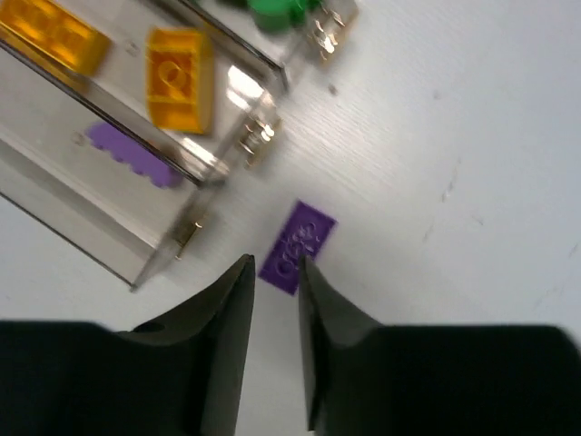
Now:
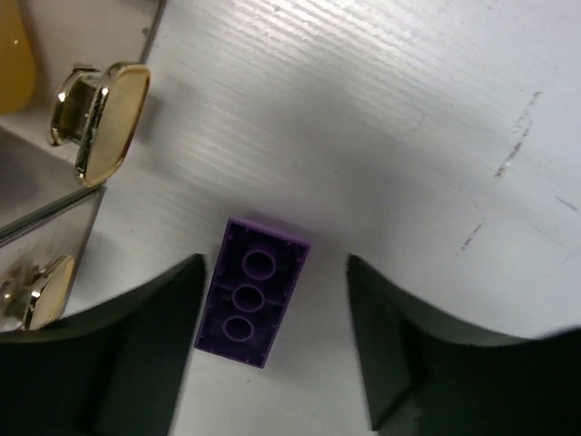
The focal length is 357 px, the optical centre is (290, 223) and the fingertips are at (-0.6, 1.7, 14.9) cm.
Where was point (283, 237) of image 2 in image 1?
[324, 214]
